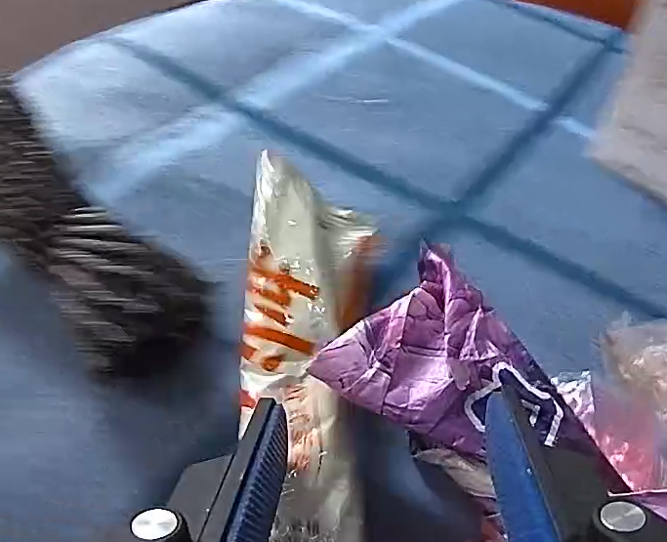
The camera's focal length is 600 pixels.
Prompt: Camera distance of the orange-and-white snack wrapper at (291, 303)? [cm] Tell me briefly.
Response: That's 14.4 cm.

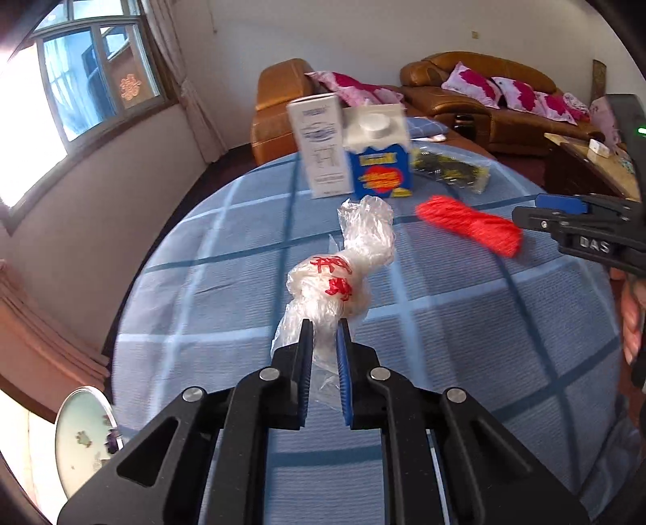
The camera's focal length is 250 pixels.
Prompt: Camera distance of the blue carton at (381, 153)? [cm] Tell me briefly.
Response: That's 25.4 cm.

